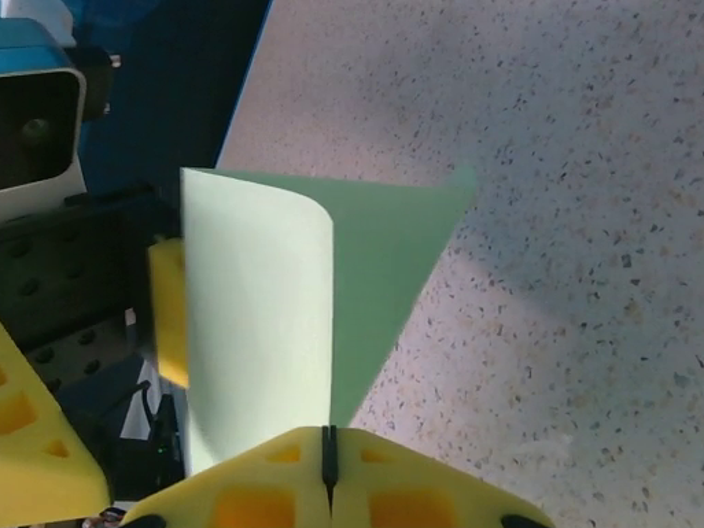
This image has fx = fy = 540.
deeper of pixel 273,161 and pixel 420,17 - pixel 273,161
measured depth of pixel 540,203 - 8.4 inches
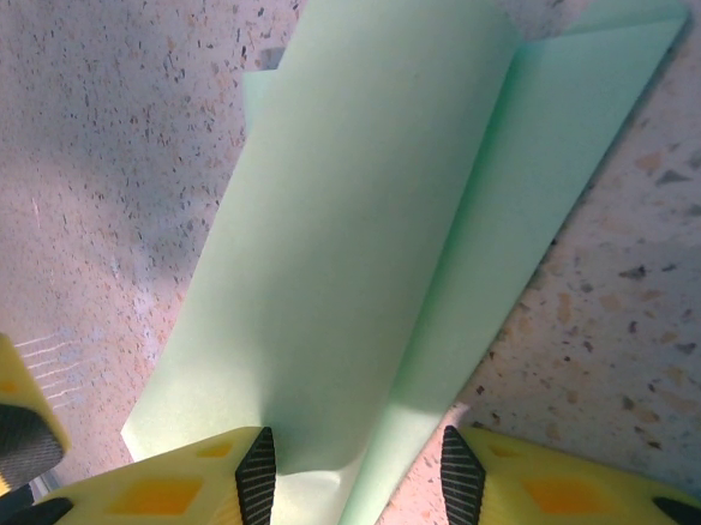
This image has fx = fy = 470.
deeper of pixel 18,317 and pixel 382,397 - pixel 18,317
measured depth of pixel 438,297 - 3.4 inches
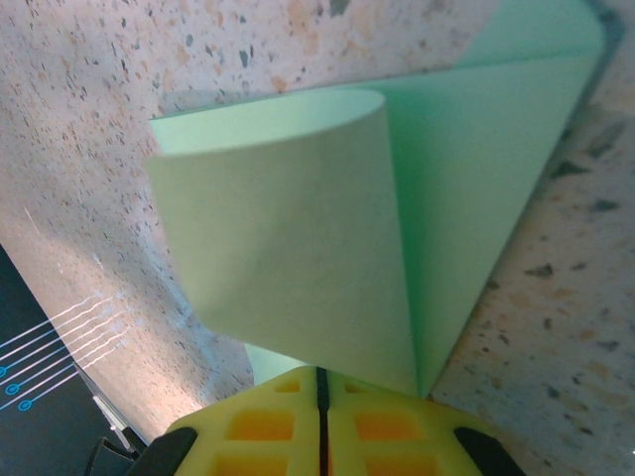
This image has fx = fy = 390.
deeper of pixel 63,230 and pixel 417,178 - pixel 63,230
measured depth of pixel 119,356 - 11.7 inches
